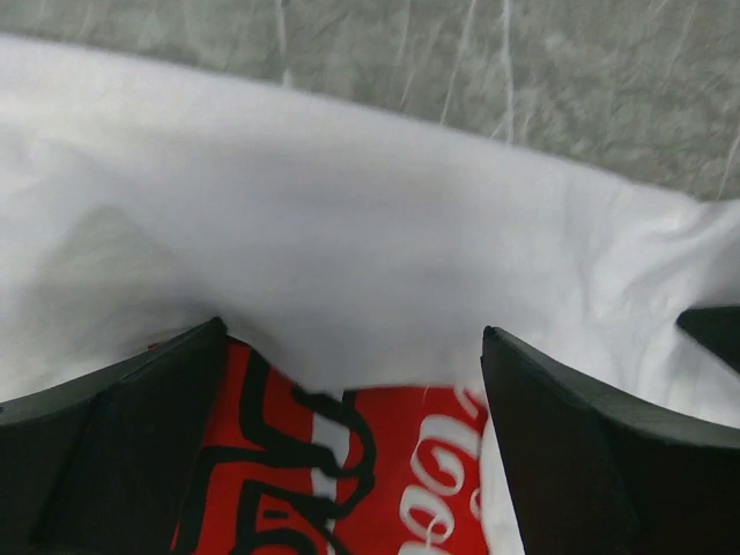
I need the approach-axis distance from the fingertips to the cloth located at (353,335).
~1.3 centimeters
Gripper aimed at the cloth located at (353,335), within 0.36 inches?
no
